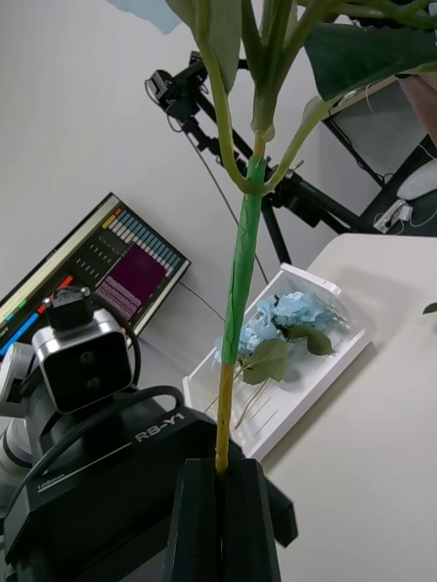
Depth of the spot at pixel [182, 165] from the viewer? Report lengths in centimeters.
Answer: 213.0 cm
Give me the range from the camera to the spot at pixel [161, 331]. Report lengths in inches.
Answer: 92.7 in
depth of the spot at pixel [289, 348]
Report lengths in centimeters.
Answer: 74.5 cm
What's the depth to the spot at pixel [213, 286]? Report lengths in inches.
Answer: 92.8 in
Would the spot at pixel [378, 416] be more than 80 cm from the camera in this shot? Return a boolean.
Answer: False
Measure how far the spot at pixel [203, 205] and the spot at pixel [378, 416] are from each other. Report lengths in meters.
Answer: 1.870 m
